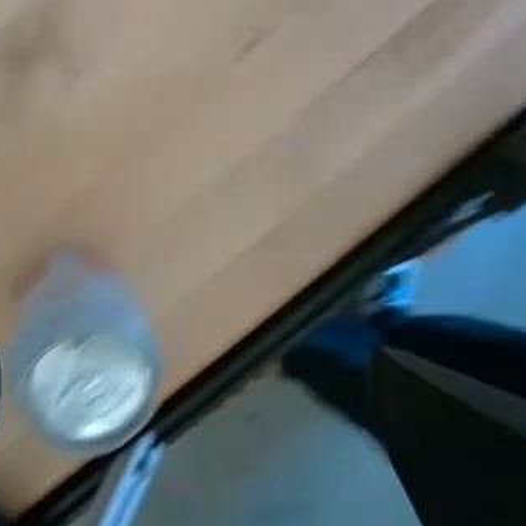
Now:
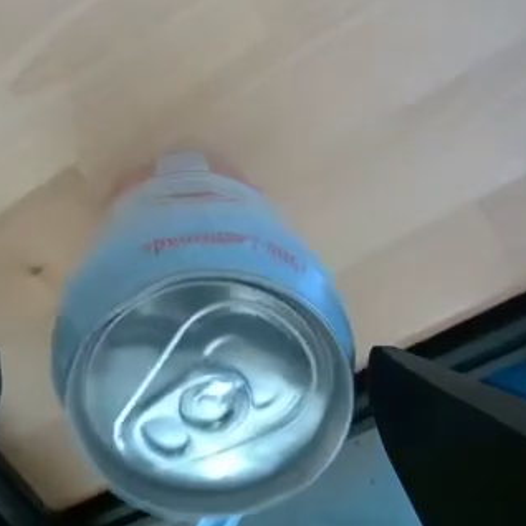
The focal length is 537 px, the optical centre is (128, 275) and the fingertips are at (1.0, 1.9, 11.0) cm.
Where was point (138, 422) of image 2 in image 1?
[54, 411]
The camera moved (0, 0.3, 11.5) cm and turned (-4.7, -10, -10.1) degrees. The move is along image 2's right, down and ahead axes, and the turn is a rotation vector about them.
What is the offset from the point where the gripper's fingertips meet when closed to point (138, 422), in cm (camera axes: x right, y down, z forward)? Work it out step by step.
Same point in image 1: (54, 411)
Lens distortion: small
With the camera's turn undone = (54, 411) rotated by (4.7, 10, 10.1) degrees = (130, 357)
Shift in y = 357 − 422 = -65 px
Pixels from centre = 357 − 275 = 82 px
Depth = (focal length × move down − pixels from centre × move ahead) / shift = (537 × 0.3 − 82 × 11.5) / (-65) = (161.1 − 943) / (-65) = -781.9 / (-65) = 12.0 cm
Right of the camera = (x − centre x) × depth / focal length = (138 − 128) × 12.0 / 537 = 0.2 cm
Down from the camera = (y − centre y) × depth / focal length = (422 − 275) × 12.0 / 537 = 3.3 cm
Offset = (right, down, depth) − fingertips = (0.2, 3.3, 12.0) − (1.0, 1.9, 11.0) = (-0.8, 1.4, 1.0) cm
Is that point where the fingertips would close? maybe
